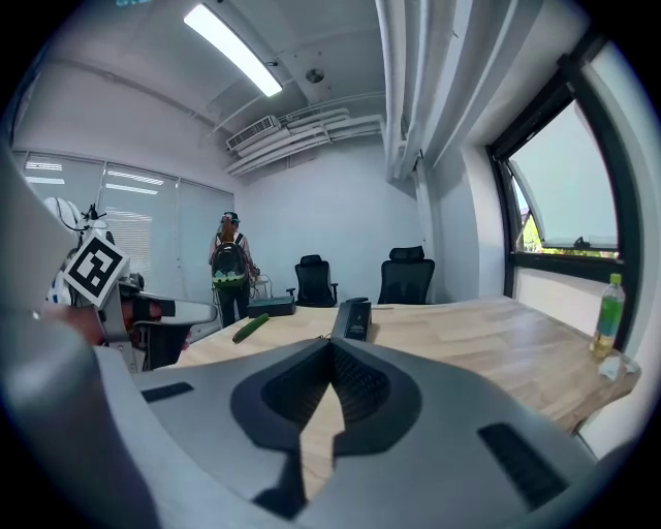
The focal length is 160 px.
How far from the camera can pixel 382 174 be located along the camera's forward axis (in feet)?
6.452

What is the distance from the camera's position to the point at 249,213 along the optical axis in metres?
2.606

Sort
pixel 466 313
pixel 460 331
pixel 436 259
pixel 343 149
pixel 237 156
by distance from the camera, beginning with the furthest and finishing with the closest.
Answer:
pixel 237 156 > pixel 343 149 > pixel 436 259 > pixel 466 313 > pixel 460 331

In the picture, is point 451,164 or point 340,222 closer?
point 451,164

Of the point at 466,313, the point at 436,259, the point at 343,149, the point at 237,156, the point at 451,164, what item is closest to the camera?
the point at 466,313

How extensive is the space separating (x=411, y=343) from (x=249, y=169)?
10.280 ft

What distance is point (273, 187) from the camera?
246.2 cm

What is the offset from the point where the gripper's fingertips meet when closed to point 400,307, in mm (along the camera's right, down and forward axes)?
(348, 172, 599)

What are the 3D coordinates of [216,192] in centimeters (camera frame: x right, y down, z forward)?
(-191.9, -115.8, 216.1)

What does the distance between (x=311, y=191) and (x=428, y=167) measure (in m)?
1.640

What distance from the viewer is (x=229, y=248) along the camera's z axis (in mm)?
1212

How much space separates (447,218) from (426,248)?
1.263ft

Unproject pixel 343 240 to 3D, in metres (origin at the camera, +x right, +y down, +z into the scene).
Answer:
(0.186, -0.297, 2.169)

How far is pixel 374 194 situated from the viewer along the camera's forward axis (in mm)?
2017

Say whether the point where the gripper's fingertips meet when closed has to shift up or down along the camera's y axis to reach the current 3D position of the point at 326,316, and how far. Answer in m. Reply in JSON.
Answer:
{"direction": "down", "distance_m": 0.205}

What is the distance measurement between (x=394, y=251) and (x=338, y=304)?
1.181m

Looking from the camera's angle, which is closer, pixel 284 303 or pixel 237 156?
pixel 284 303

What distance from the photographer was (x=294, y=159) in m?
2.341

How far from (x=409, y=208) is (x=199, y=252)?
308.0 cm

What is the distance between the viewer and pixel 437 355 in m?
0.323

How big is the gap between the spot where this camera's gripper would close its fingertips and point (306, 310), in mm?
745

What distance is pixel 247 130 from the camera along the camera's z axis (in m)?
1.629

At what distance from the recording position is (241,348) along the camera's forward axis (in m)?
0.449

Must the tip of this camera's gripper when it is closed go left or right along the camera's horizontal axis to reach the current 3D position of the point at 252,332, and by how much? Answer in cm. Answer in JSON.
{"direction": "left", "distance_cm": 31.2}

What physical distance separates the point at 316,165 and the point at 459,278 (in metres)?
2.415

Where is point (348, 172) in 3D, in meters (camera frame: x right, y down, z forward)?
(0.270, -1.313, 2.099)

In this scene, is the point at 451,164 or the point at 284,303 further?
the point at 451,164
